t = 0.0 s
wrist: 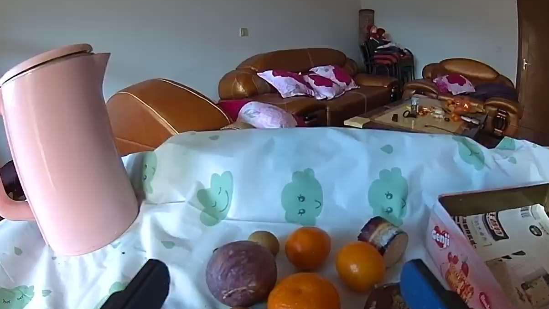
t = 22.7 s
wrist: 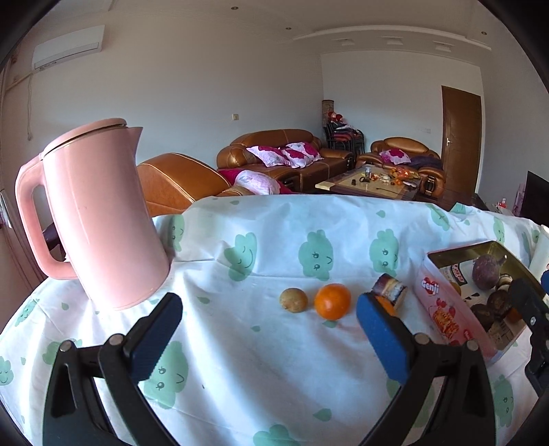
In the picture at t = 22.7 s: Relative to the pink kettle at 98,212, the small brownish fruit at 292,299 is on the right in the image.
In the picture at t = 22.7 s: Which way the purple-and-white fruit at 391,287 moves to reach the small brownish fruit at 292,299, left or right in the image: left.
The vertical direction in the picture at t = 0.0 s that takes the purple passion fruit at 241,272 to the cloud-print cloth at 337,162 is up.
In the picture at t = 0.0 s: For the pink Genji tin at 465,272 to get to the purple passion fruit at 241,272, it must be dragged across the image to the left.
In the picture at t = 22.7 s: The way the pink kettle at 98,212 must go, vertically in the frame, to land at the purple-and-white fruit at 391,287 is down.
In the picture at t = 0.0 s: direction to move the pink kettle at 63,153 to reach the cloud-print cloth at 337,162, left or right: right
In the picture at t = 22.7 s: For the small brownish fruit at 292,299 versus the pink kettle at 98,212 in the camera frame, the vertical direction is down.
